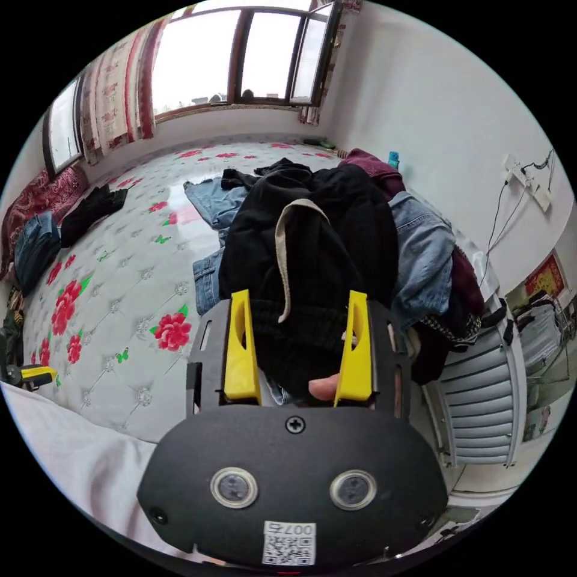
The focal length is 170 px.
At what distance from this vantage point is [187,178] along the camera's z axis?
580 mm

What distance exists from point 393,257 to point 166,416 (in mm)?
457

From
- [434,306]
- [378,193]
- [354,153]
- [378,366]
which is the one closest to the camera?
[378,366]

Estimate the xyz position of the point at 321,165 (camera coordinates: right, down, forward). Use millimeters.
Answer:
(192, -772, 826)

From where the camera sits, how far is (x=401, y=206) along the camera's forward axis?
10.30 inches

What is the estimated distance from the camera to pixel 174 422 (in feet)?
0.571

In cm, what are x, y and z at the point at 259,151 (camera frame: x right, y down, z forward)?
(-19.5, -94.9, 87.3)

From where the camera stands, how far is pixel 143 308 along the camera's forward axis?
261 millimetres

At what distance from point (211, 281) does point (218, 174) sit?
0.646m

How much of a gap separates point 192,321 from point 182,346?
0.047m

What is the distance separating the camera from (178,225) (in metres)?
0.398

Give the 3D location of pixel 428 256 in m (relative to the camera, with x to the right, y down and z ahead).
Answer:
(0.241, -0.065, 0.228)

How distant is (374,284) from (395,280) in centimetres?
4.9

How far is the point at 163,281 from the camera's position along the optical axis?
0.984ft

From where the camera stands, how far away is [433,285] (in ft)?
0.731

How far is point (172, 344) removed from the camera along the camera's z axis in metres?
0.241

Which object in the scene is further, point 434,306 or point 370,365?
point 434,306

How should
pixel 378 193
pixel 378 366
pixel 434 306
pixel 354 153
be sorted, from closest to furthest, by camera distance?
pixel 378 366, pixel 434 306, pixel 378 193, pixel 354 153

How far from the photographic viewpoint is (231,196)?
0.469 meters

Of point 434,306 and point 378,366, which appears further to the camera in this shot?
point 434,306

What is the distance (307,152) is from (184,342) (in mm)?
1386

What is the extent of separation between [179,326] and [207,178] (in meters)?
0.658

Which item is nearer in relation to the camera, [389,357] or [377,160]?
[389,357]
